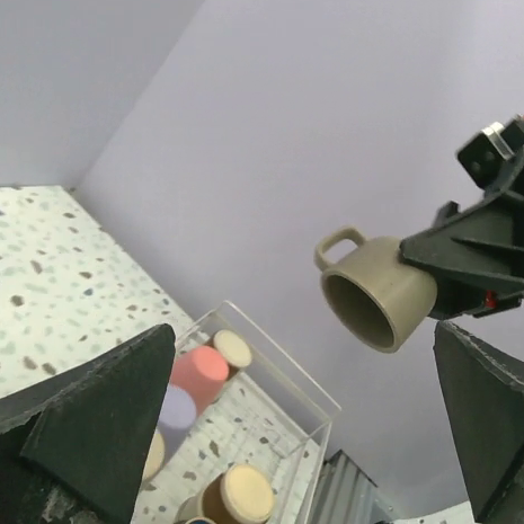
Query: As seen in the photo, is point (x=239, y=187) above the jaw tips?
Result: Yes.
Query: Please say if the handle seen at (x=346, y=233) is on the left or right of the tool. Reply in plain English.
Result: Right, no doubt.
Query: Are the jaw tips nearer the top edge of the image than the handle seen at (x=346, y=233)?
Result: No.
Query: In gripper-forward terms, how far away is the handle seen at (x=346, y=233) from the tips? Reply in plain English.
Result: Around 12.7 cm to go.
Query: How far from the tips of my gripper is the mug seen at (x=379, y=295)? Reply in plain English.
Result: It's 9.5 cm.
